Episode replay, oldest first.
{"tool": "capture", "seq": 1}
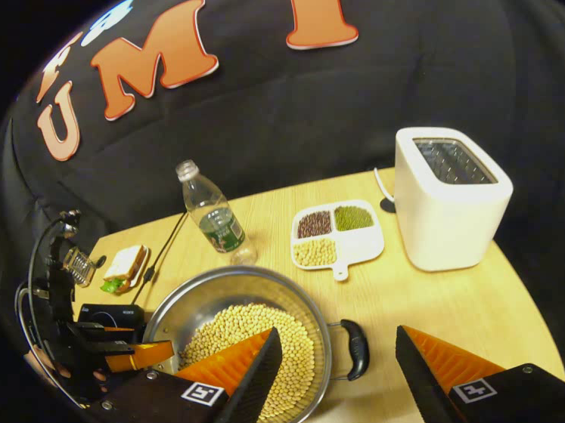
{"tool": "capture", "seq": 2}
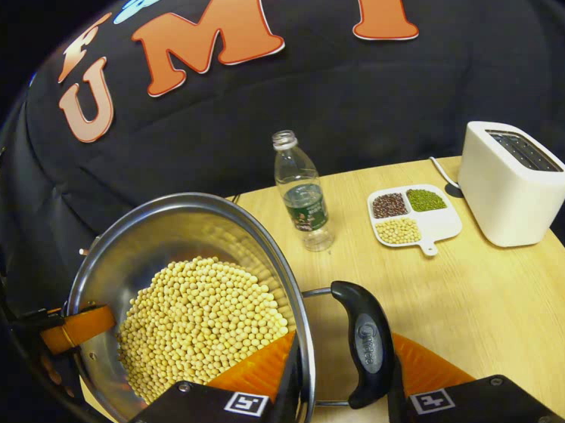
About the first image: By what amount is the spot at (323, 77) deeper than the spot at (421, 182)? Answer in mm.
I'd say 242 millimetres.
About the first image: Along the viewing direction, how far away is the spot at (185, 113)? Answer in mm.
Close to 516 millimetres.
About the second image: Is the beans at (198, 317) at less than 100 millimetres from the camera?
No.
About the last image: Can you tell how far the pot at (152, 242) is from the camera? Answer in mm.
Roughly 220 millimetres from the viewpoint.
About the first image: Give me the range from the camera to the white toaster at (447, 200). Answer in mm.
The white toaster at (447, 200) sits about 195 millimetres away.
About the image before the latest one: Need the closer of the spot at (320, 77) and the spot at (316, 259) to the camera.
It's the spot at (316, 259).
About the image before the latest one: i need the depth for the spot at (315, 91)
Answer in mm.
It's 483 millimetres away.
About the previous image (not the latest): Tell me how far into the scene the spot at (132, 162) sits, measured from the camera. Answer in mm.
It's about 574 millimetres away.
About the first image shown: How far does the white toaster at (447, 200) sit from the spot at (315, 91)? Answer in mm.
414 millimetres
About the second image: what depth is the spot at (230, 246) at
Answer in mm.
Roughly 203 millimetres from the viewpoint.
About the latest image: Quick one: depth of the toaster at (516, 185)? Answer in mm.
Close to 197 millimetres.
